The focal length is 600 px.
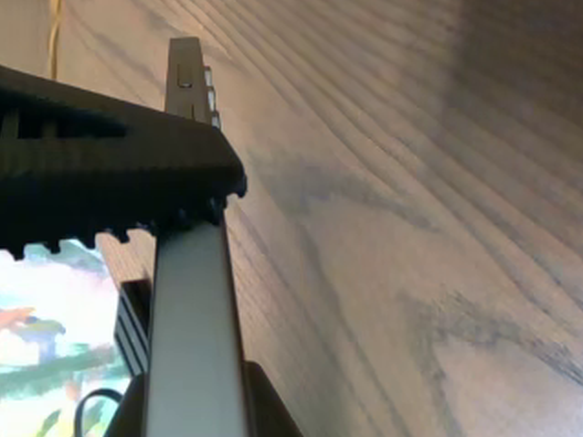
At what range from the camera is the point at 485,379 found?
20.0 cm

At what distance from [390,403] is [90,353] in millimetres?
911

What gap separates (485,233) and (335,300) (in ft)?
0.271

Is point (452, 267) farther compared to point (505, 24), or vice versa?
point (452, 267)

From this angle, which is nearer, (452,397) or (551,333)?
(551,333)

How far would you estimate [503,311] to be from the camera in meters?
0.193

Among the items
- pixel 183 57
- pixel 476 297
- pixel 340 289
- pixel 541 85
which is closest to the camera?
pixel 183 57

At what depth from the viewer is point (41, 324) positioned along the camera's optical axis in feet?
3.069

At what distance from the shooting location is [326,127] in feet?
0.838

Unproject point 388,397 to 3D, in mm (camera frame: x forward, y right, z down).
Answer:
(239, 35, 68)

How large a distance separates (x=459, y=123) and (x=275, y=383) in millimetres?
169

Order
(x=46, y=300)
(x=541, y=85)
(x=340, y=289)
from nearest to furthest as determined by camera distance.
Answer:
(x=541, y=85) → (x=340, y=289) → (x=46, y=300)

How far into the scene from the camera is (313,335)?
0.276 m

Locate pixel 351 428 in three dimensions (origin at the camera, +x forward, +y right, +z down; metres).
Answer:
(0.259, 0.024, 0.088)

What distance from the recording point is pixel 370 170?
0.236 metres

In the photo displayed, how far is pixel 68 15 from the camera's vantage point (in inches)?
24.44

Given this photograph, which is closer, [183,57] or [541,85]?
[183,57]

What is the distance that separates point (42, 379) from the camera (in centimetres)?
101.0

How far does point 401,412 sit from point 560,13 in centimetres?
14.5

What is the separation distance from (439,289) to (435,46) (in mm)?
80

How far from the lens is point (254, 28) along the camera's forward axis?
0.974ft

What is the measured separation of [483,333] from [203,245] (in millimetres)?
135

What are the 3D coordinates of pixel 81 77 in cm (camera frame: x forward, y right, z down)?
(59.3, -22.1, -14.9)
